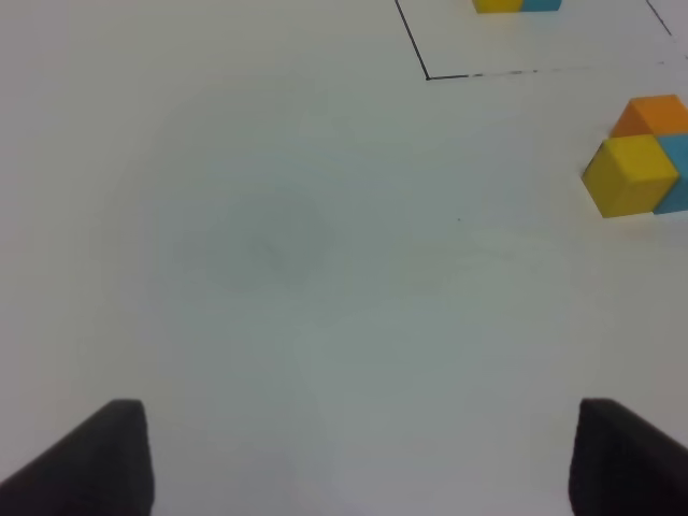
[request] if the hand moves 16 centimeters straight ahead, does it still fall short of the orange cube
(Y/N)
[reply] Y
[request] For alignment with the yellow block at 629,176, is a left correction of the hand required? (Y/N)
[reply] N
[request] Determine the left-right offset of the orange cube from the fingertips.
[reply] 21.3 centimeters to the right
[request] How much approach distance remains between the fingertips and the yellow block at 629,176?
[reply] ~31.9 centimeters
